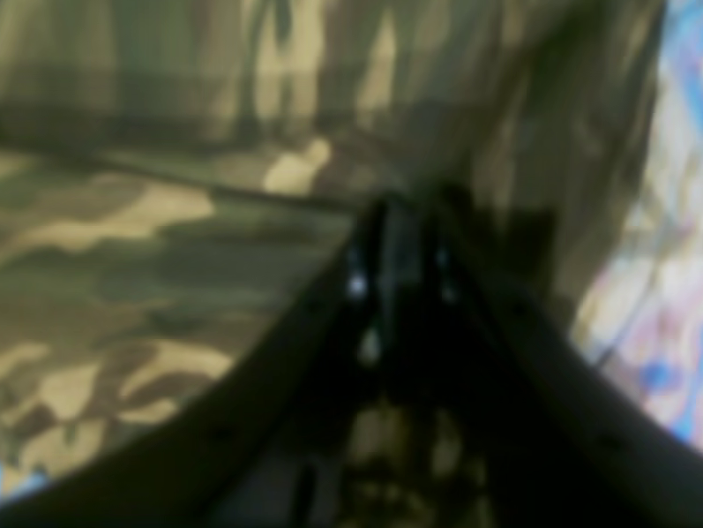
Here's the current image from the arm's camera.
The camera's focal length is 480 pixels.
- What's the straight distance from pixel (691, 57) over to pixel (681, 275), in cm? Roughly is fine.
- About 10 cm, straight-line.
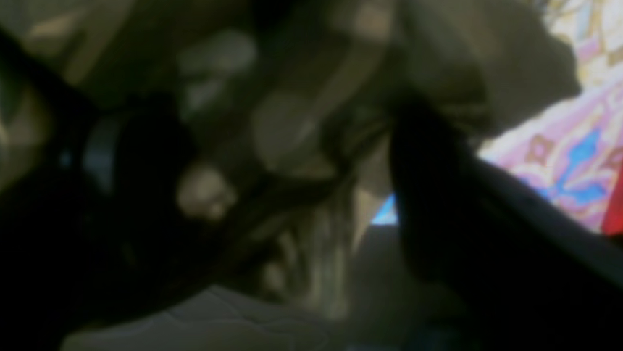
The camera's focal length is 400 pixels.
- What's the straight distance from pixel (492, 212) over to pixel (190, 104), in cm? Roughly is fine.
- About 7 cm, straight-line.
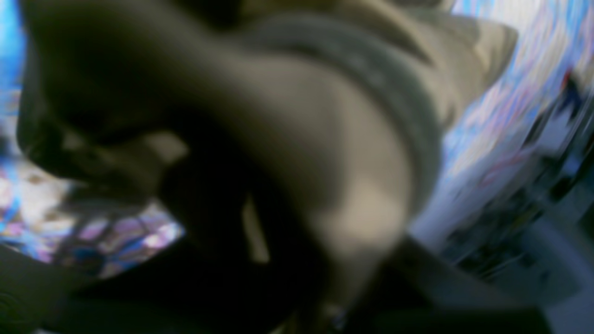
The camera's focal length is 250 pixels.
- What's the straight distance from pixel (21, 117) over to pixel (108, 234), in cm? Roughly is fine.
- About 11 cm, straight-line.
